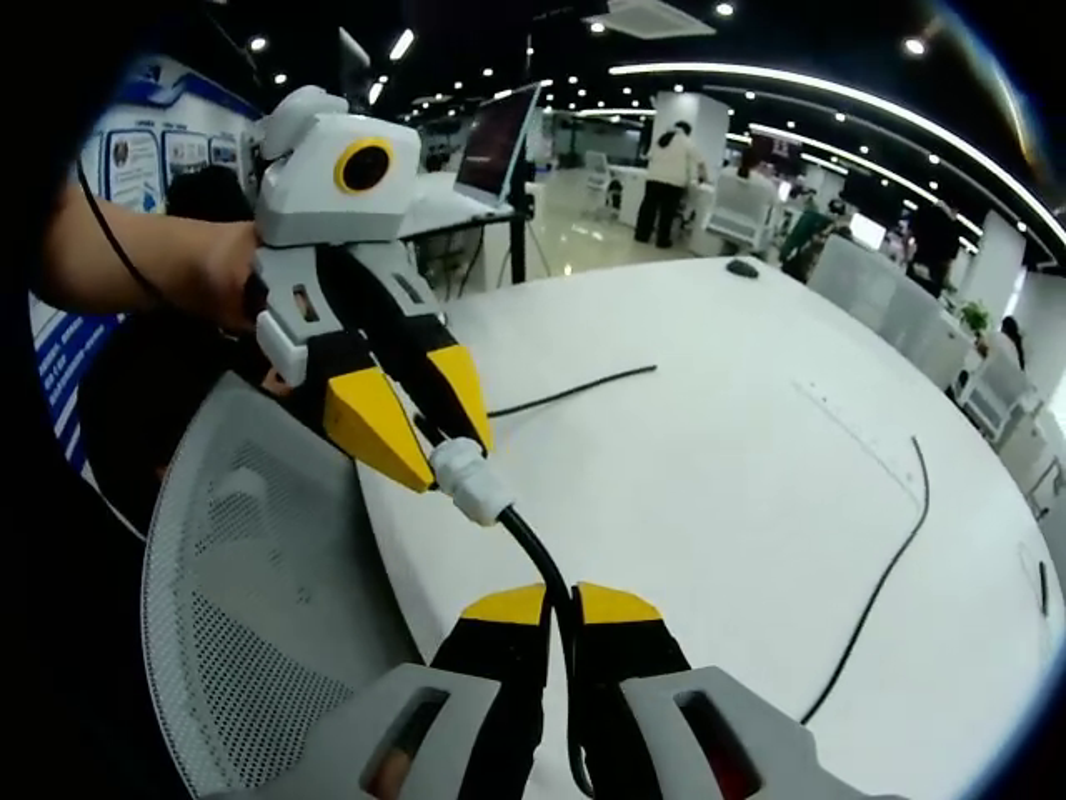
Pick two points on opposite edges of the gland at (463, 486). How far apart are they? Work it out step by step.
Actual size ≈ 1.7 cm
Edge pixels: (449, 496), (491, 468)
Apparent size = sqrt((491 - 449)^2 + (496 - 468)^2) = 50 px
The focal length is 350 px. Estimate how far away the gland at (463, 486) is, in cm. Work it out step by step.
Depth = focal length * actual size / apparent size = 350 * 1.7 / 50 = 11.9 cm
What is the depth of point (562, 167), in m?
4.770
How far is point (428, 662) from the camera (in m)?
0.195
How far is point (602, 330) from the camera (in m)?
0.518
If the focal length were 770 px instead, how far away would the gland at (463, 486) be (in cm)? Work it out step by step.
Depth = focal length * actual size / apparent size = 770 * 1.7 / 50 = 26.2 cm
